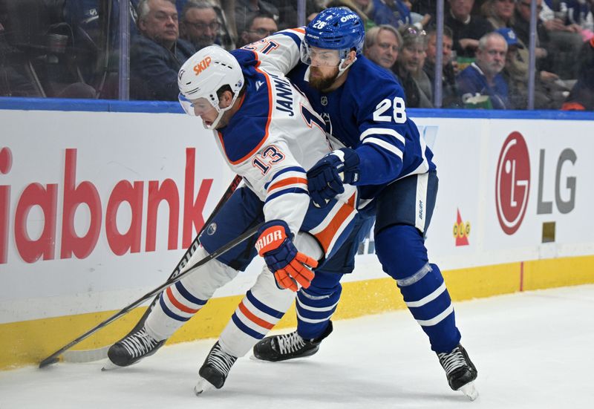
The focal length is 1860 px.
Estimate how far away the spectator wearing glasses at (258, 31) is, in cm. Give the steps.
Opposite edges: (239, 43), (277, 25)
True span ≈ 17.9 cm
Span in pixels = √((277 - 239)² + (43 - 25)²) = 42 px
Depth = focal length × true span / span in pixels = 1860 × 17.9 / 42 = 792.7 cm
